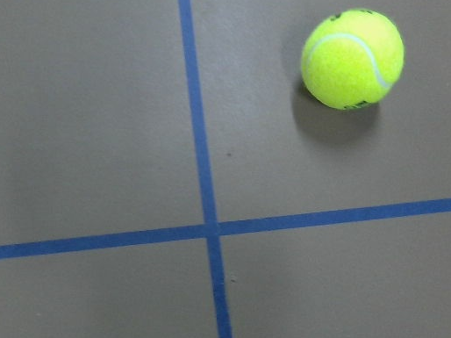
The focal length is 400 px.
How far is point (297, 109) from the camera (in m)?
0.324
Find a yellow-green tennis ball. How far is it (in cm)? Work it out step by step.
Location: (353, 53)
Edges: (337, 14), (367, 104)
Size in pixels = √((367 − 337)² + (104 − 14)²) = 95 px
Physical size ≈ 6.7 cm
Depth = focal length × physical size / size in pixels = 400 × 6.7 / 95 = 28.2 cm
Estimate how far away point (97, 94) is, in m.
0.329
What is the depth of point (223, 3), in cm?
34.3
